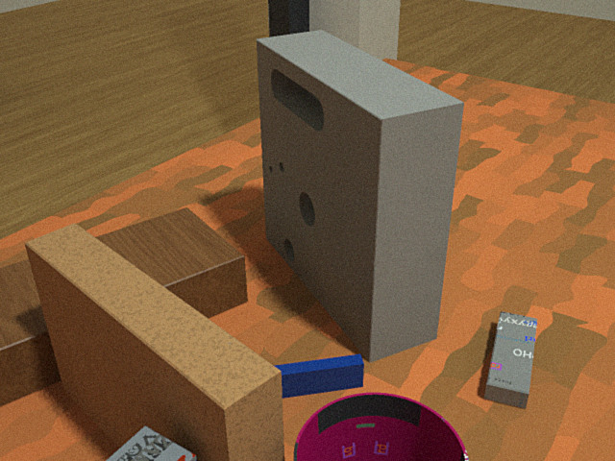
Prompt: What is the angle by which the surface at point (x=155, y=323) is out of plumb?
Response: Approximately 90°.

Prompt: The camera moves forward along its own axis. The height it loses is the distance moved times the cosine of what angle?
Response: Approximately 59°.

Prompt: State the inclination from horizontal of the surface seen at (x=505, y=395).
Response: Approximately 90°.

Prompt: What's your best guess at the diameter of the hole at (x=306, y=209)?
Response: Approximately 0.9 inches.

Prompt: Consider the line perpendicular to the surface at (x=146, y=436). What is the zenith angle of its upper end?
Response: Approximately 0°.

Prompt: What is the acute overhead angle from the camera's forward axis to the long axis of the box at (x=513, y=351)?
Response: Approximately 20°.

